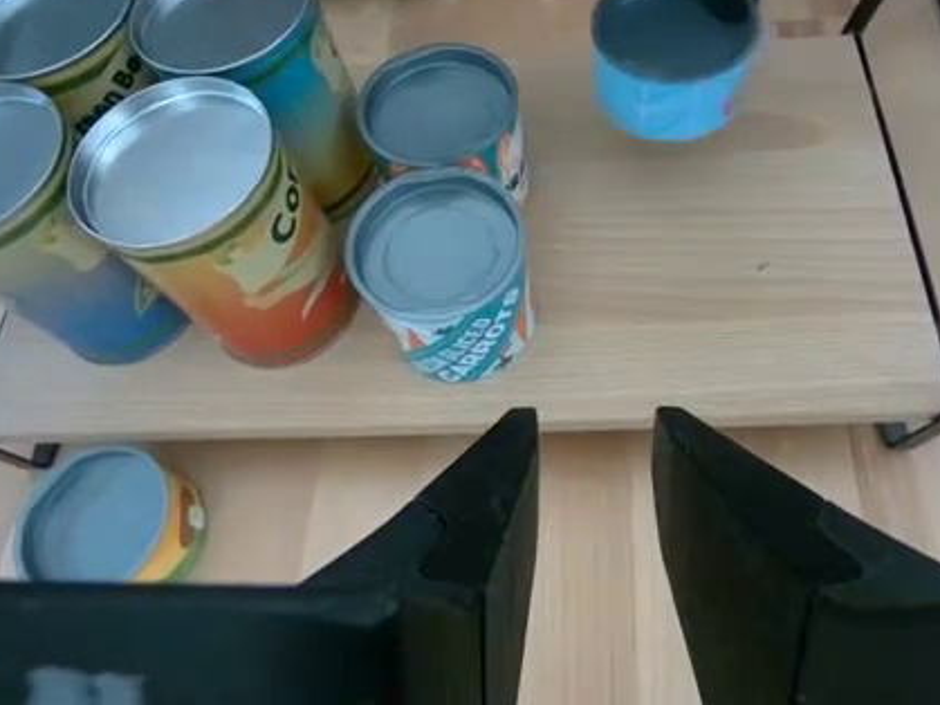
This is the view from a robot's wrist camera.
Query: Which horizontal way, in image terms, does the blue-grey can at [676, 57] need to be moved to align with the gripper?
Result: left
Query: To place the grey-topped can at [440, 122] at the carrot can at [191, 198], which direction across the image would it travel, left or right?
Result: left
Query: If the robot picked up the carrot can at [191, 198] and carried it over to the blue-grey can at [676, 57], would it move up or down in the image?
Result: up
